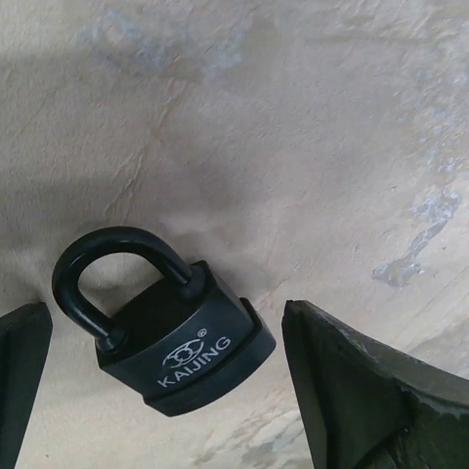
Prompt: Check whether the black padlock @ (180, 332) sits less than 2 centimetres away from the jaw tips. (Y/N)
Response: Y

